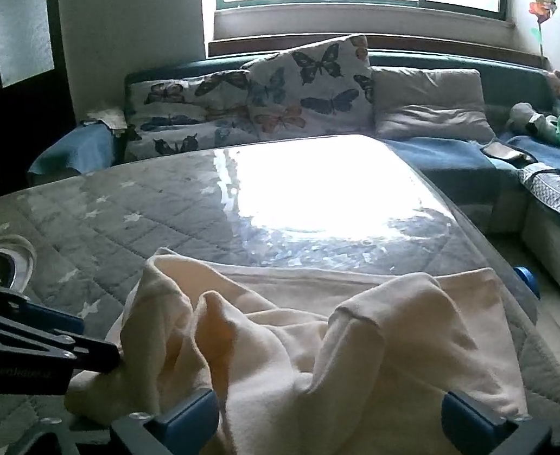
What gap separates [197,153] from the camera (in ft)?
2.111

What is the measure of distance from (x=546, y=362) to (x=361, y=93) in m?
1.760

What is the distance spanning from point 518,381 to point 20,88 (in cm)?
278.3

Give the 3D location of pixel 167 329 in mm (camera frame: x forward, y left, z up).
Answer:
(185, 55, -47)

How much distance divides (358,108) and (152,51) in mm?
1098

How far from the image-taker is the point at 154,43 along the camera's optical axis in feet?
6.178

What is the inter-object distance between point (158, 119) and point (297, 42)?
0.932 metres

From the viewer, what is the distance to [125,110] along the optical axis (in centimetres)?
183.4

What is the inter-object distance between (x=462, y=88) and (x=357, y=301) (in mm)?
1964

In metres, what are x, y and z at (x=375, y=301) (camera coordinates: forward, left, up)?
(0.188, -0.046, -0.035)

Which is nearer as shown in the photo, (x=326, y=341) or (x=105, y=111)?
(x=326, y=341)

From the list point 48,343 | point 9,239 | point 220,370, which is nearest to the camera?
point 48,343

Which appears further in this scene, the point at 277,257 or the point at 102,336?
the point at 277,257

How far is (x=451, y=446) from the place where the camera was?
15.9 cm

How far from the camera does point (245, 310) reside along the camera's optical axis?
275 millimetres

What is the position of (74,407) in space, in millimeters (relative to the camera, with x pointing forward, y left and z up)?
(207, 130, -103)

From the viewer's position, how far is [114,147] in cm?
169.4

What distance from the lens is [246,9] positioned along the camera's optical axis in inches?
92.37

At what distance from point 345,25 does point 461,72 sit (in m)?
0.943

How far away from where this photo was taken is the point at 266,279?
0.321 m

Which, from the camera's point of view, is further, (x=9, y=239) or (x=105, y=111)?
(x=105, y=111)

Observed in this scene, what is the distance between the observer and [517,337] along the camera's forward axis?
0.244 meters

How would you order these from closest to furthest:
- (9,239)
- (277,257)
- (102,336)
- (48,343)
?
1. (48,343)
2. (102,336)
3. (277,257)
4. (9,239)
